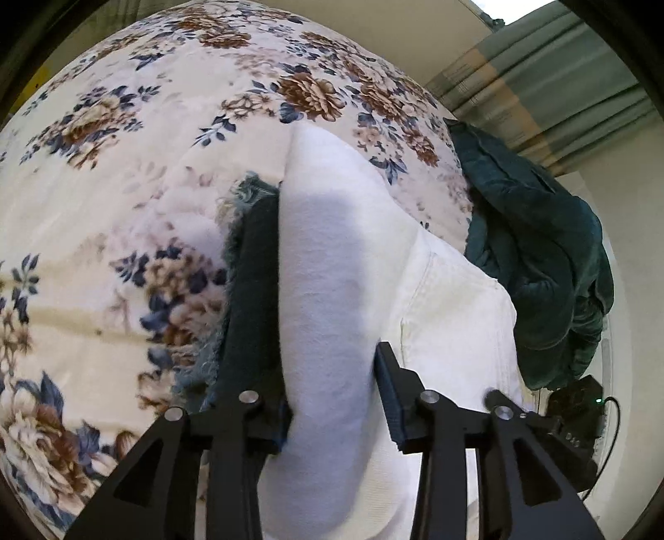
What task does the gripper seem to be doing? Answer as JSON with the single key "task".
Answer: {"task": "handling clothes on a bed, perhaps to pick up or fold them"}
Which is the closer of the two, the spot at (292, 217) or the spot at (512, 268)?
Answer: The spot at (292, 217)
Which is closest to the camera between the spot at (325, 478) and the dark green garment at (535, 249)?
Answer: The spot at (325, 478)
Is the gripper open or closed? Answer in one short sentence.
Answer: The gripper is open.
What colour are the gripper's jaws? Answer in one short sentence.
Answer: The gripper's jaws are black.
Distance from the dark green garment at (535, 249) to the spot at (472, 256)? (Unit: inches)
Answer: ~6.2 inches
